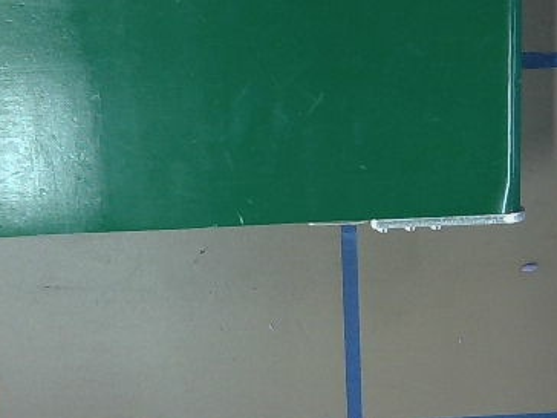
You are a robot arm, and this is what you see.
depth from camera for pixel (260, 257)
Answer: 45.4 centimetres
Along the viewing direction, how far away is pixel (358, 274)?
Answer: 45.3 centimetres
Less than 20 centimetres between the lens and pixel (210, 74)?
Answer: No
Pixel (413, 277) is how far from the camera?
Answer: 45.1 centimetres
